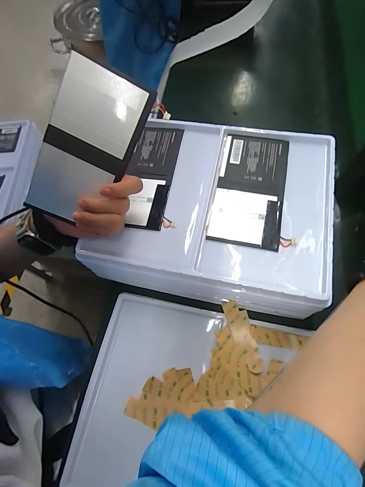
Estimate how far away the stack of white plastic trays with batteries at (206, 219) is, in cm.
38.3
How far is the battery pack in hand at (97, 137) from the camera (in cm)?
28.8
